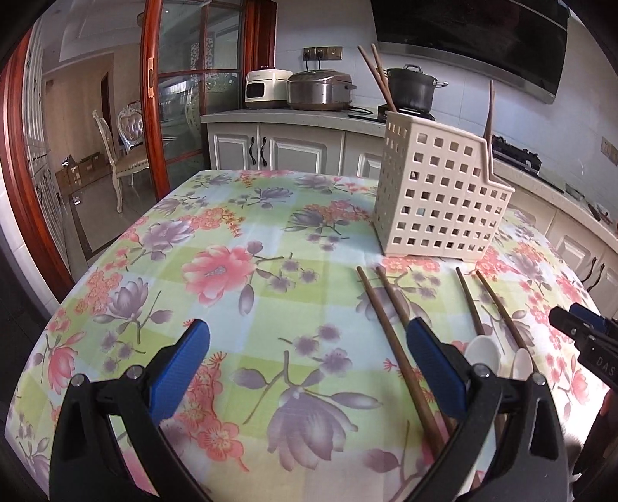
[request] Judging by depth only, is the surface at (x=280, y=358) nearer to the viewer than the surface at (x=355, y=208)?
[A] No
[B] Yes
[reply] [B] Yes
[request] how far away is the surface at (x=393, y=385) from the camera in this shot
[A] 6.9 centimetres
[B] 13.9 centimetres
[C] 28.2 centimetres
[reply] [B] 13.9 centimetres
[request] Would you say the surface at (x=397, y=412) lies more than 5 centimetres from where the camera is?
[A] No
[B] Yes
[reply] [B] Yes
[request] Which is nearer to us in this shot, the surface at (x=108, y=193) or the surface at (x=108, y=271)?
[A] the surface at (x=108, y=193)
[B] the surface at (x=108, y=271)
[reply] [B] the surface at (x=108, y=271)
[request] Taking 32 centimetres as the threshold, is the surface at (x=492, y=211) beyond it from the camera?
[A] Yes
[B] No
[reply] [B] No
